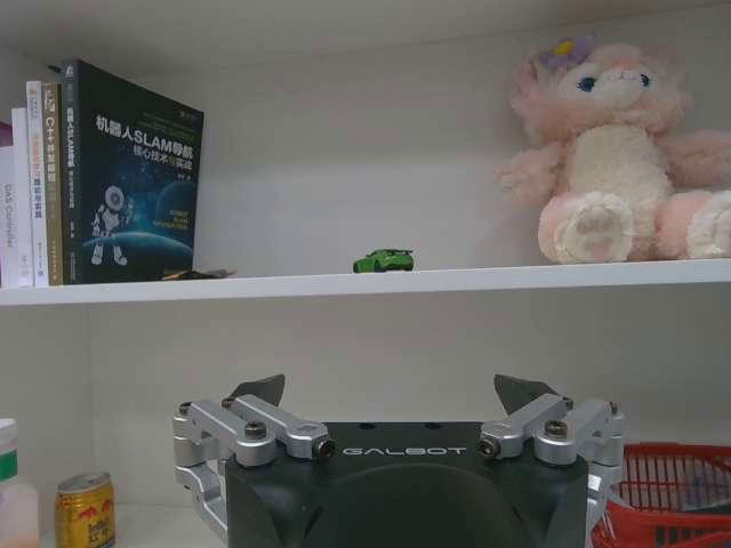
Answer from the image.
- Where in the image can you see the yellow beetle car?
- yellow beetle car not visible
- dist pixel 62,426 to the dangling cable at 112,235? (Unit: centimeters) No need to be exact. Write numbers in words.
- no dangling cable in view
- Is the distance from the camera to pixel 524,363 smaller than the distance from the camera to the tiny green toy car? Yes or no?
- no
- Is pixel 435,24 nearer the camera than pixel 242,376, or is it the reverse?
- pixel 435,24
